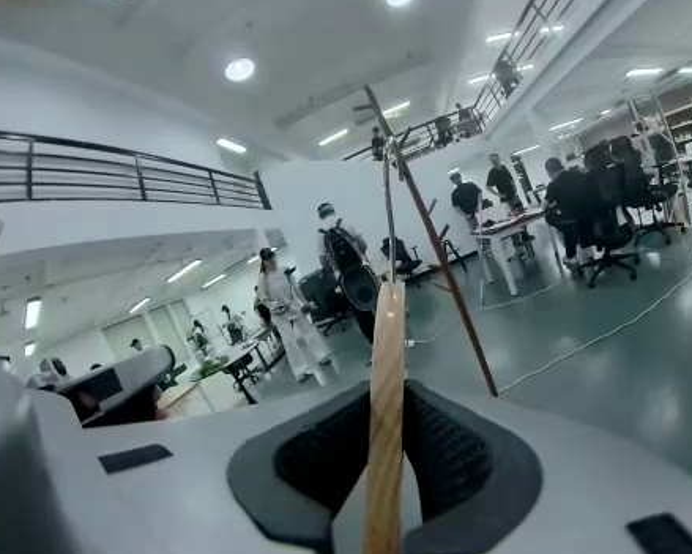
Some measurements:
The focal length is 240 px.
direct distance pixel 479,351–pixel 344,278 (meters) = 1.88
sensor-to-pixel 172,199 distance (meters) = 3.59
distance camera to pixel 610,310 (meters) = 1.16
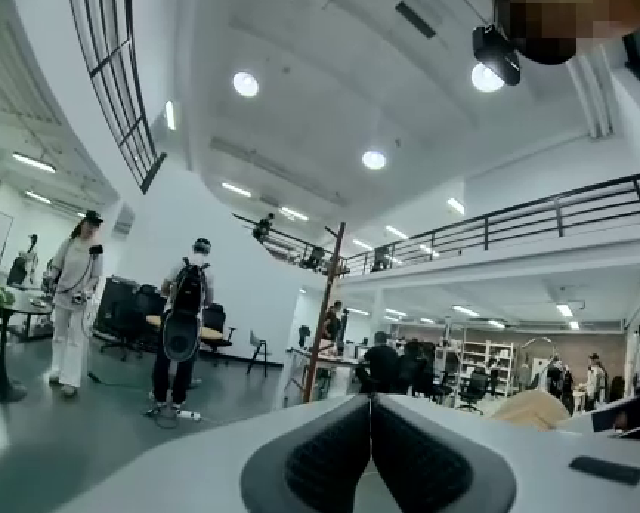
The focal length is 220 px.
direct distance pixel 327,139–the distant coat stand at 324,308 (meters) = 6.33
sensor-to-distant coat stand at 324,308 distance (meters) = 1.15
distance camera to pixel 427,306 (meters) = 5.77
